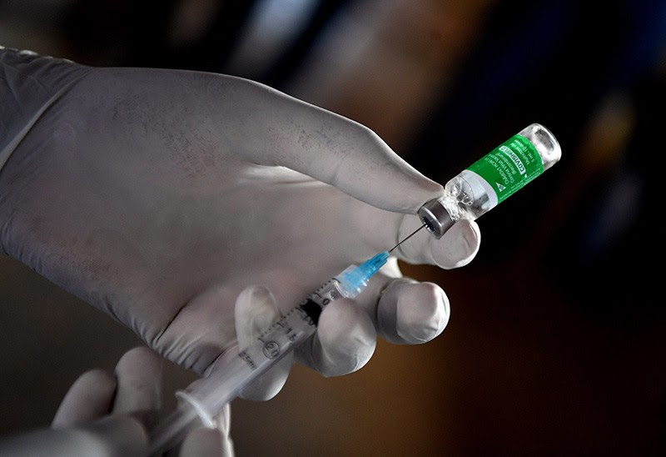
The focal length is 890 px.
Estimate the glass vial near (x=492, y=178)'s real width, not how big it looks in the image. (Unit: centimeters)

1.5

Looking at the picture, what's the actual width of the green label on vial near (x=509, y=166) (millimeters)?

19

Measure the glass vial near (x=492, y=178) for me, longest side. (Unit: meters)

0.050

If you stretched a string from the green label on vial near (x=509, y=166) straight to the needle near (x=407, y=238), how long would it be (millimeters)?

41

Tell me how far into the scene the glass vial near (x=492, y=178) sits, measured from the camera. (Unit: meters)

0.286

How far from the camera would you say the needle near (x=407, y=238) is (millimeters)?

296

